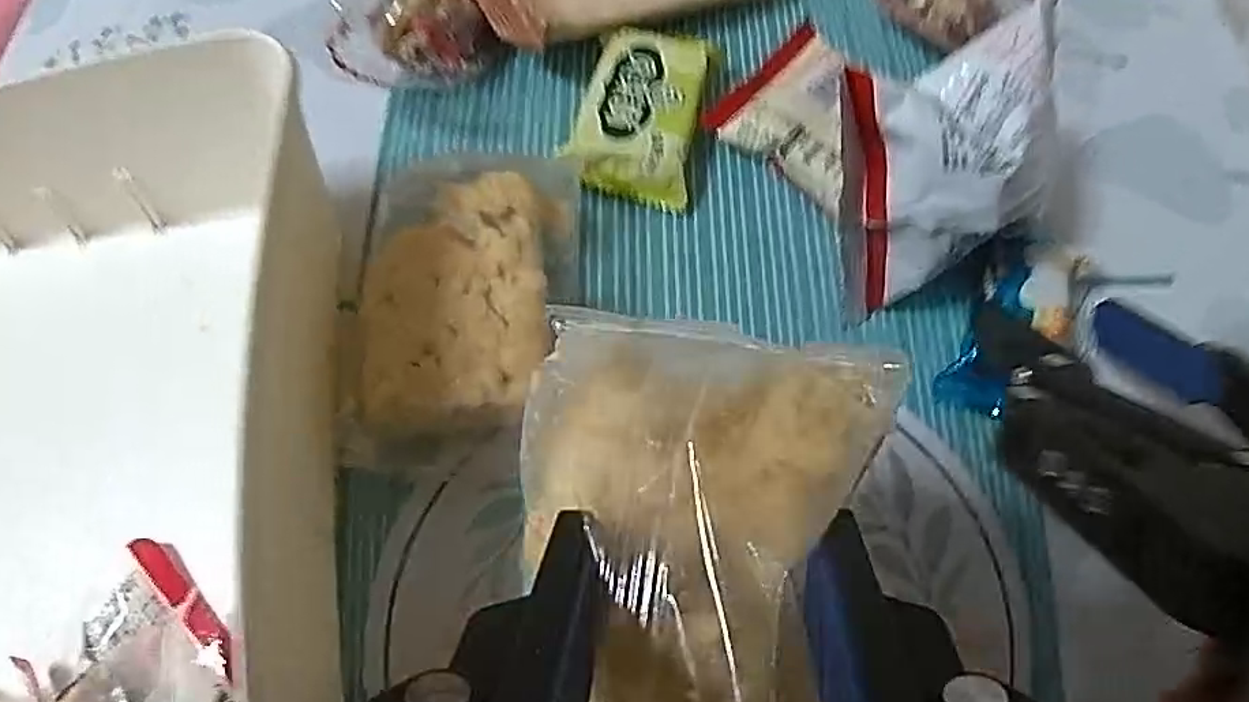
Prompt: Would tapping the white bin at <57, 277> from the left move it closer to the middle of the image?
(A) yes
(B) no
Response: (A)

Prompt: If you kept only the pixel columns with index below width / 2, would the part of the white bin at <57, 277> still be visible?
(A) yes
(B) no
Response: (A)

